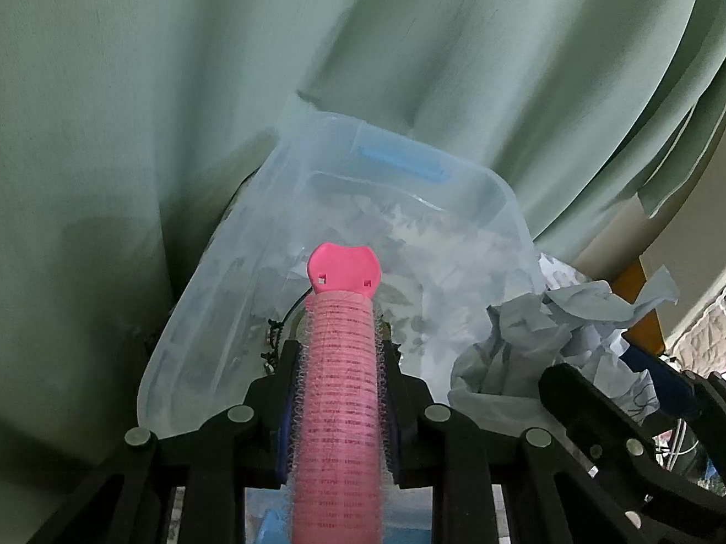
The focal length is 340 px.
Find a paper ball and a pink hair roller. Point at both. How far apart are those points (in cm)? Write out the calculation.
Paper ball: at (556, 331), depth ≈ 10.5 cm
Pink hair roller: at (340, 408), depth ≈ 8.3 cm
Offset in the image plane ≈ 8.3 cm
Depth offset = 10.5 - 8.3 = 2.2 cm
Distance = sqrt(offset in the image plane^2 + depth offset^2) = sqrt(8.3^2 + 2.2^2) = 8.6 cm
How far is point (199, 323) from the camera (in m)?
0.143
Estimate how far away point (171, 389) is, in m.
0.120
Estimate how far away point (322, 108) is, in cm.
40.3
